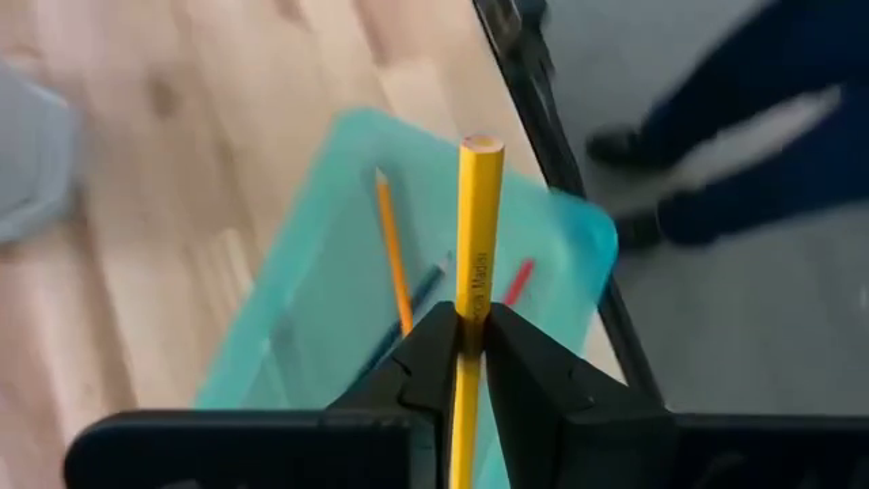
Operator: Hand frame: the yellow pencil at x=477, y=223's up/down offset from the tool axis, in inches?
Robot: up 1.2 inches
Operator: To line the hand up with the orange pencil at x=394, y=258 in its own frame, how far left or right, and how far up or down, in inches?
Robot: left 1.6 inches, down 2.3 inches
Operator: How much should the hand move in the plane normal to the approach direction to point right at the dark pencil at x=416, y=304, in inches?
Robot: left 1.0 inches, down 3.5 inches
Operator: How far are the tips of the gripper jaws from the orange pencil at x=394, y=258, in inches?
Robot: about 8.1 inches
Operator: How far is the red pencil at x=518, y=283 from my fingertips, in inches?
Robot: about 8.7 inches
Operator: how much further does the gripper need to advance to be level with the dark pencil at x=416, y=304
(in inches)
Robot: about 7.2 inches
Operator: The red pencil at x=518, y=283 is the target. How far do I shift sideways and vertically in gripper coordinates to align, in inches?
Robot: right 1.9 inches, down 3.1 inches
